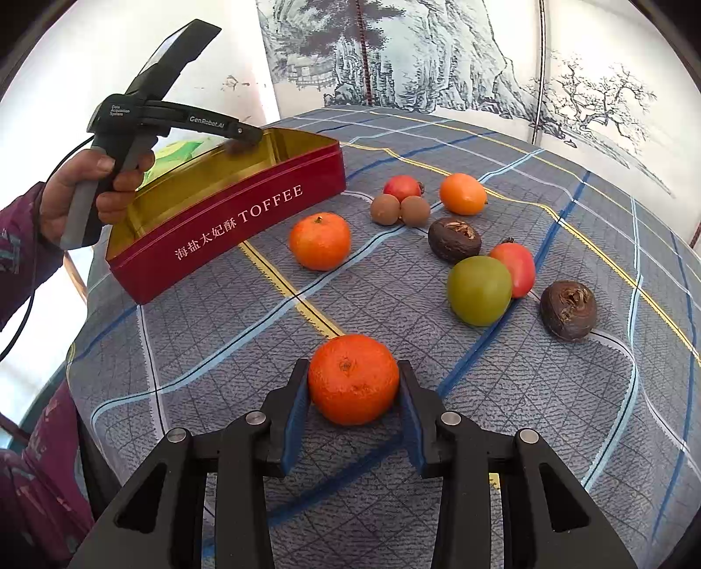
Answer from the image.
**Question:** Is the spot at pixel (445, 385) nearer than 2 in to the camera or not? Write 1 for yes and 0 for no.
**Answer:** 0

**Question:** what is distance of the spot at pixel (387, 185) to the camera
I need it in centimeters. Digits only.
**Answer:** 21

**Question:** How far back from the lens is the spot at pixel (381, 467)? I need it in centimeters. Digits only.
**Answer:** 10

